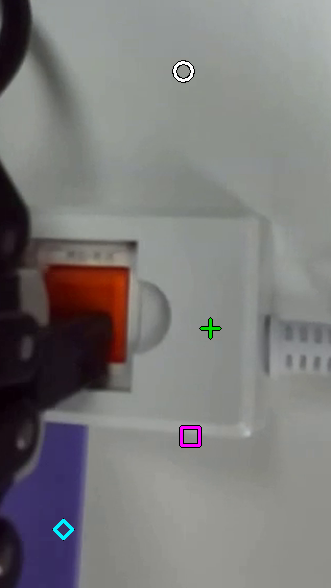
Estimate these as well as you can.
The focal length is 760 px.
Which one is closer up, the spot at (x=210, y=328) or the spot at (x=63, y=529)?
The spot at (x=210, y=328)
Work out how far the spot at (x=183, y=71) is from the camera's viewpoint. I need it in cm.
Roughly 20.3 centimetres
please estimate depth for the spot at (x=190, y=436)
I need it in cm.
Roughly 20.4 centimetres
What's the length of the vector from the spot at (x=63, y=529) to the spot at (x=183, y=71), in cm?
Roughly 12.7 centimetres
